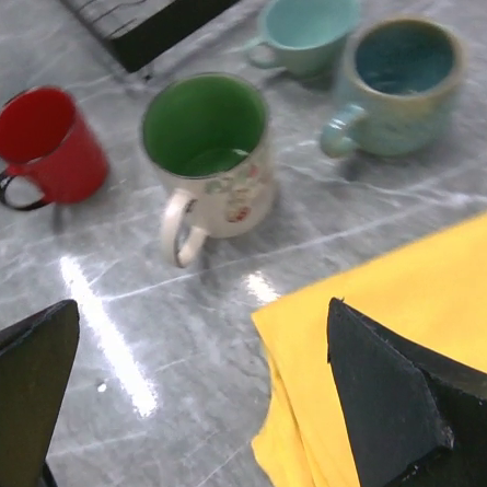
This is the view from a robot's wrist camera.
Held up as a printed transparency and seen from its reverse side, which side of the light teal cup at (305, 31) would the red mug be on, right or left?
(A) left (B) right
=> B
From which side should air be blown at the red mug to move it toward the photo's middle, left or right?
(A) left (B) right
=> A
If pixels are streamed from the bottom row upward, does the red mug arrive after the light teal cup?
(A) no (B) yes
=> A
Scanning the photo bottom row first and moving up, which gets encountered earlier, the light teal cup or the red mug?
(A) the red mug (B) the light teal cup
=> A
